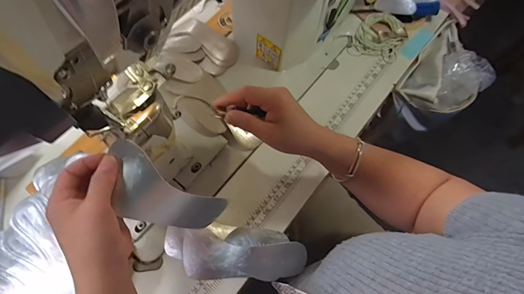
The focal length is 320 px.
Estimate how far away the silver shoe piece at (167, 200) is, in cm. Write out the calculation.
Opposite edges: (109, 150), (217, 217)
Physical span ≈ 13.9 cm
Span in pixels = √((217 − 109)² + (217 − 150)²) = 127 px
Depth = focal length × physical span / span in pixels = 320 × 13.9 / 127 = 35.0 cm
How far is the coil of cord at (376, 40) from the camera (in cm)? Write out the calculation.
Opposite edges: (389, 14), (366, 55)
Physical span ≈ 8.7 cm
Span in pixels = √((389 − 366)² + (55 − 14)²) = 47 px
Depth = focal length × physical span / span in pixels = 320 × 8.7 / 47 = 59.2 cm
